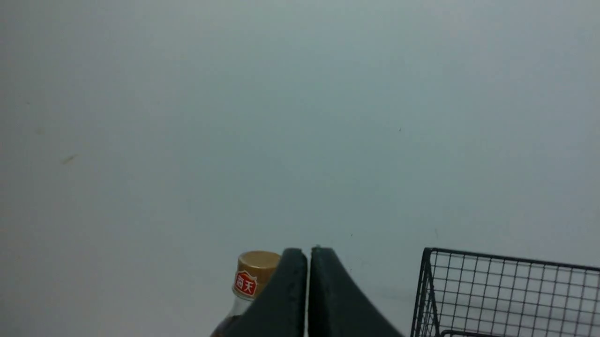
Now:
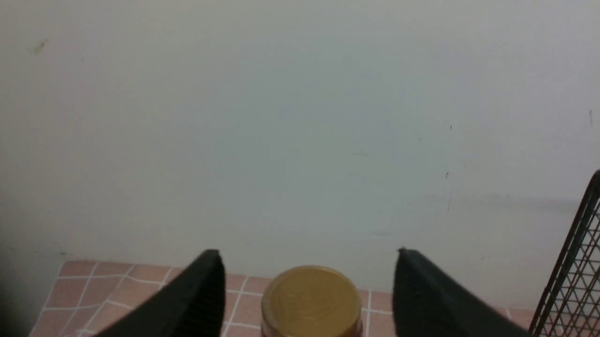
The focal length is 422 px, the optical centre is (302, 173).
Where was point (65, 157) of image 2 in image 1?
[54, 239]
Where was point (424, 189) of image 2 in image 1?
hidden
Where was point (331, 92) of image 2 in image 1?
[270, 200]
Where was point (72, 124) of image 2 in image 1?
[70, 212]
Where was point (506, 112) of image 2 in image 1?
[383, 222]
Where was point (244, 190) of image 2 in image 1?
[196, 274]
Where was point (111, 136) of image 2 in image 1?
[98, 224]
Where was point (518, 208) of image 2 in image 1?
[399, 297]
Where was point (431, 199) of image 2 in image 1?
hidden
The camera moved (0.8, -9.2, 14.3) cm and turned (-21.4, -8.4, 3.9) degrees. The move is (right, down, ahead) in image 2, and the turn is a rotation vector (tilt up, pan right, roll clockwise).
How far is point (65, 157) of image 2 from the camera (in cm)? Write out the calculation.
Same point in image 1: (54, 239)
Lens distortion: small
Corrected for the turn = (54, 239) rotated by (21.4, 8.4, -3.9) degrees = (130, 94)
Parallax in x = 130 - 65 = 65 px
Pixels from centre = 130 - 302 = -172 px
Depth = (focal length * move right - pixels from centre * move ahead) / parallax = (422 * 0.8 - (-172) * 14.3) / 65 = (337.6 - (-2459.6)) / 65 = 2797.2 / 65 = 43.0 cm
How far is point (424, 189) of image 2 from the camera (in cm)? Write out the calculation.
Same point in image 1: hidden, so can't triangulate
Depth: about 40.4 cm
